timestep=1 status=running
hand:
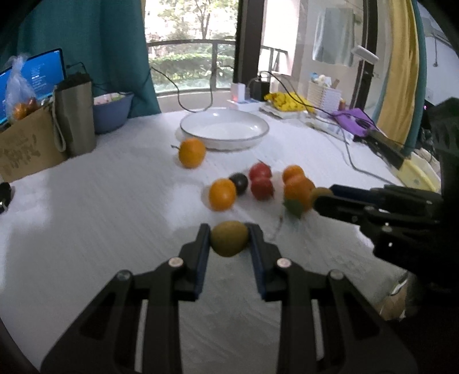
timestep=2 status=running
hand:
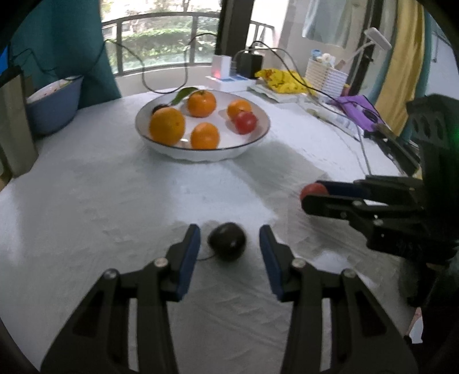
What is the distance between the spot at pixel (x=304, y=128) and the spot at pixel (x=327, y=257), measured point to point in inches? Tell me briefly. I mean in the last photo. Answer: Around 9.1 inches.
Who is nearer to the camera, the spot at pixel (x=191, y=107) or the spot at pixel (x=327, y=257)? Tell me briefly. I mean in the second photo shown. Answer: Looks like the spot at pixel (x=327, y=257).
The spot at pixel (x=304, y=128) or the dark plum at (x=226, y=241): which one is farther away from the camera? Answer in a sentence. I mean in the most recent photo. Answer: The spot at pixel (x=304, y=128) is further away.
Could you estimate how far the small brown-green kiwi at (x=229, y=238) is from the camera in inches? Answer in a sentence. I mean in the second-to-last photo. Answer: I'd say 4.2 inches.
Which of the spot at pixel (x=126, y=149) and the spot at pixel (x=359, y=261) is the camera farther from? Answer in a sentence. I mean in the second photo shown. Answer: The spot at pixel (x=126, y=149), it's more distant.
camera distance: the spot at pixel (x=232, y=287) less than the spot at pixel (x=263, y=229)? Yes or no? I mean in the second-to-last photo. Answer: Yes
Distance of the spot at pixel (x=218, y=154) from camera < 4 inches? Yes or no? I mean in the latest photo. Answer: No
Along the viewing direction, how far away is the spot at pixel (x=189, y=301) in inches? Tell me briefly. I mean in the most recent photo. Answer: About 3.9 inches from the camera.
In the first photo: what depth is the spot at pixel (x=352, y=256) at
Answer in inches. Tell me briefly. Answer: Estimated at 6.0 inches.
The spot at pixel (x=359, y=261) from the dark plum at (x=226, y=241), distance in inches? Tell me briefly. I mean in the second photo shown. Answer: Straight line: 5.5 inches.
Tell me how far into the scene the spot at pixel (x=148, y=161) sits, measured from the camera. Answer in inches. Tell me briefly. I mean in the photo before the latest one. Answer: 10.4 inches, roughly.
